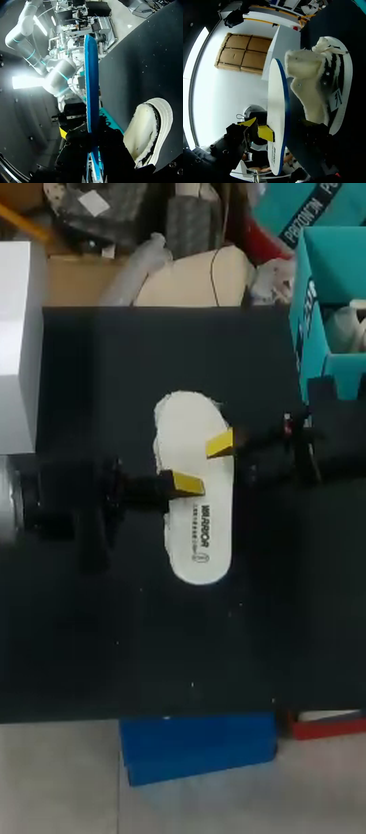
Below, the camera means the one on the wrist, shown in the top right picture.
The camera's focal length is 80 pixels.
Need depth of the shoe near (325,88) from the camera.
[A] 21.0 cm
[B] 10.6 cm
B

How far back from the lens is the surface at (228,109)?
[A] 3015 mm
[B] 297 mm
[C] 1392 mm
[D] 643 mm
C

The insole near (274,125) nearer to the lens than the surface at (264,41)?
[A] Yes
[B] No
A

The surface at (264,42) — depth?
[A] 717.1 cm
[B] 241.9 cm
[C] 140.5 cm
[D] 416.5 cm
C

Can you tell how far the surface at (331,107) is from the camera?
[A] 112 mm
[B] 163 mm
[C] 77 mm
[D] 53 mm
A

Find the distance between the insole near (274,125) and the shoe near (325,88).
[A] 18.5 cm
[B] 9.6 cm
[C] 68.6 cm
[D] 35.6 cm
B

